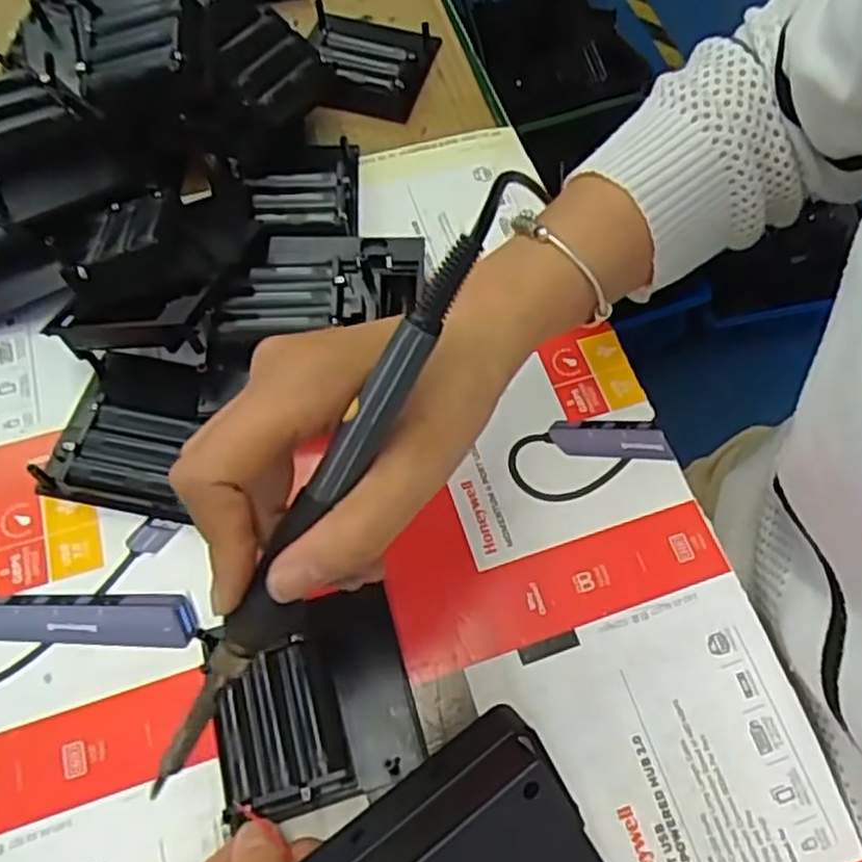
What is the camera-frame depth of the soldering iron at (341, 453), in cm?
25.0
